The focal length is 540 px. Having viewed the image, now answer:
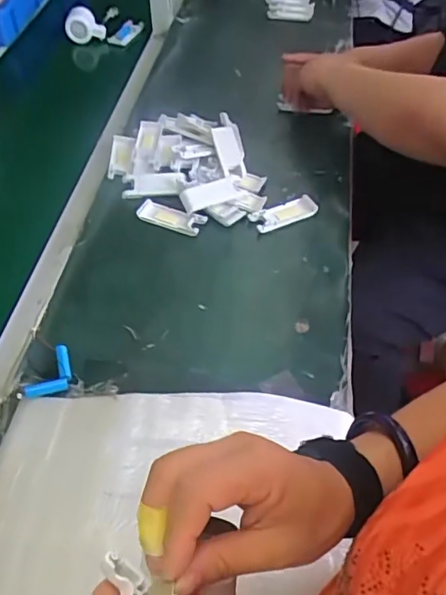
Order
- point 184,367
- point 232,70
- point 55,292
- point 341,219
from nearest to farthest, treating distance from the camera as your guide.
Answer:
point 184,367 < point 55,292 < point 341,219 < point 232,70

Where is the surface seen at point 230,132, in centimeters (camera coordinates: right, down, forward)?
(1.2, -27.8, 94.8)

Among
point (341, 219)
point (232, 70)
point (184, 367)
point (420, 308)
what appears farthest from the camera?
point (232, 70)

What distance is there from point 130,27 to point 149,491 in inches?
48.79

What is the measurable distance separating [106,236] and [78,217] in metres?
0.057

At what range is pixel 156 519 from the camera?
9.64 inches

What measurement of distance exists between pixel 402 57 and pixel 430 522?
121.2 centimetres

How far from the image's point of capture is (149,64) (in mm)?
1114

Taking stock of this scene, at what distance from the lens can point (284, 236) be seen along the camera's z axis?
32.48 inches

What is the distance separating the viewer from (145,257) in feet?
2.608

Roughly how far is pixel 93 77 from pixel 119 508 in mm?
1020

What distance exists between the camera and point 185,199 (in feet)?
2.780

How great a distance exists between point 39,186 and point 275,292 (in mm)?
915

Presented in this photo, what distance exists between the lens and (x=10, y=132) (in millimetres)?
1322

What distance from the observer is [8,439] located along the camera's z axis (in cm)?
58.8

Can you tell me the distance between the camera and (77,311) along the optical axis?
2.374 ft

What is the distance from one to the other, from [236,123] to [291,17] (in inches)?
19.05

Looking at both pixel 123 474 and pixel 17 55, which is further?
pixel 17 55

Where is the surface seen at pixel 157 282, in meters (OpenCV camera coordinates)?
(-0.093, -0.020, 0.763)

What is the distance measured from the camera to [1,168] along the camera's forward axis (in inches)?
54.59

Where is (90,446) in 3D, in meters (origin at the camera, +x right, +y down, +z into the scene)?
(-0.147, 0.165, 0.578)

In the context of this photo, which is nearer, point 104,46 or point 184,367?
point 184,367
